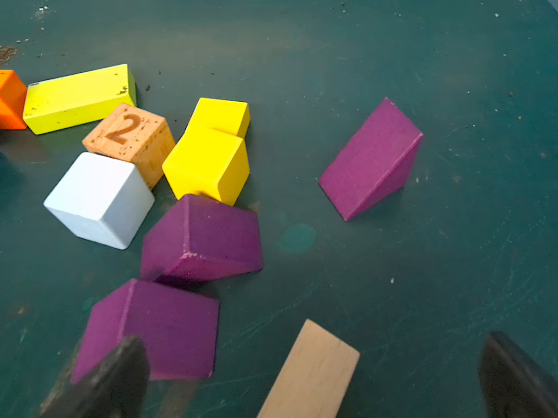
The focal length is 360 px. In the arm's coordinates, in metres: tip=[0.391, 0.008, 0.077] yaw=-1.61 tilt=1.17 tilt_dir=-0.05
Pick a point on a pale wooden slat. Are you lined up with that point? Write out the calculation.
Pale wooden slat: pixel (291, 407)
Spot straight below the gripper: (303, 397)
Gap right in the picture ≈ -0.004 m
Gap up in the picture ≈ -0.003 m
Picture right, in the arm's axes = (cos(yaw), sin(yaw)) = (cos(-1.61), sin(-1.61)) = (-0.039, -0.999)
Picture up, in the arm's axes = (-sin(yaw), cos(yaw)) = (0.999, -0.039)
Move = gap right * picture right + gap up * picture up = -0.004 * (-0.039, -0.999) + (-0.003) * (0.999, -0.039) = (-0.003, 0.004) m
New position = tip + move = (0.391, 0.008) + (-0.003, 0.004) = (0.388, 0.012) m
Length of the move = sqrt((-0.003)^2 + 0.004^2) = 0.005 m
Lined up (within 0.02 m)? 0.005 < 0.02, so yes
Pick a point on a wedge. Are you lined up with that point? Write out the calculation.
Wedge: pixel (369, 160)
Spot straight below the gripper: (303, 397)
Gap right in the picture ≈ 0.033 m
Gap up in the picture ≈ 0.097 m
Picture right, in the arm's axes = (cos(yaw), sin(yaw)) = (cos(-1.61), sin(-1.61)) = (-0.039, -0.999)
Picture up, in the arm's axes = (-sin(yaw), cos(yaw)) = (0.999, -0.039)
Move = gap right * picture right + gap up * picture up = 0.033 * (-0.039, -0.999) + 0.097 * (0.999, -0.039) = (0.096, -0.037) m
New position = tip + move = (0.391, 0.008) + (0.096, -0.037) = (0.487, -0.029) m
Length of the move = sqrt(0.096^2 + (-0.037)^2) = 0.103 m
Lined up (within 0.02 m)? 0.103 >= 0.02, so no
